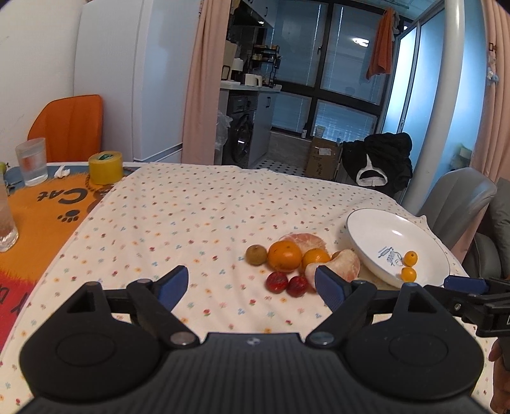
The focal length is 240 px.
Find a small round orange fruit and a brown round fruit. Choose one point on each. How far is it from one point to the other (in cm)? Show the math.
Small round orange fruit: at (284, 255), depth ≈ 28.2 cm
Brown round fruit: at (255, 255), depth ≈ 29.4 cm
Offset across the image ≈ 3.4 cm
Depth offset = 29.4 − 28.2 = 1.2 cm
Total distance = √(offset across the image² + depth offset²) = √(3.4² + 1.2²) = 3.6 cm
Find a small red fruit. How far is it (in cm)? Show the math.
Position in the image: (277, 281)
Opposite edges: (272, 292), (282, 272)
Span in the image = √((282 − 272)² + (292 − 272)²) = 22 px
Actual span ≈ 2.6 cm
Depth = focal length × actual span / span in the image = 240 × 2.6 / 22 = 28.4 cm
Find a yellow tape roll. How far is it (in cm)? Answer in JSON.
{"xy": [105, 166], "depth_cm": 40.7}
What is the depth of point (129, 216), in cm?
32.6
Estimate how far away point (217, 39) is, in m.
1.00
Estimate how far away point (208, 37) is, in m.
0.95
